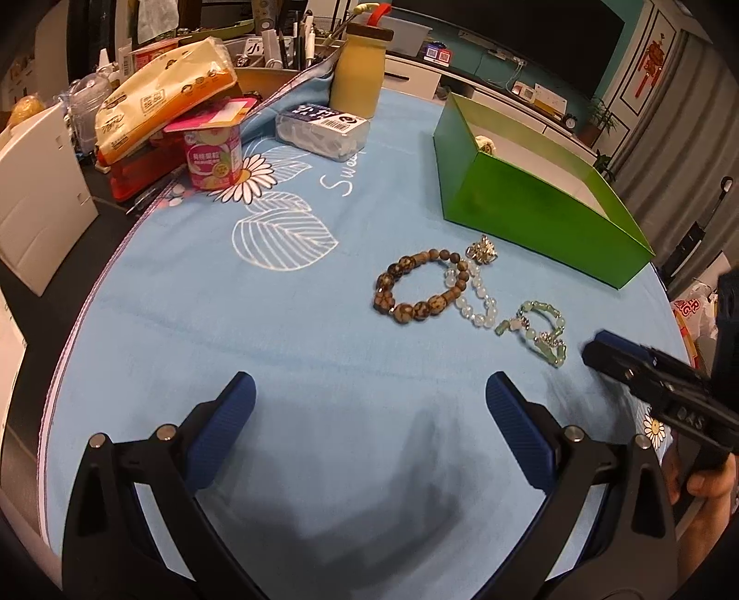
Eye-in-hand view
lens-to-open green box at pixel (531, 208) distance: 21cm.
lens-to-snack bag at pixel (166, 97) distance: 13cm.
lens-to-yogurt cup at pixel (215, 157) distance: 18cm.
lens-to-yellow bottle at pixel (358, 69) distance: 28cm.
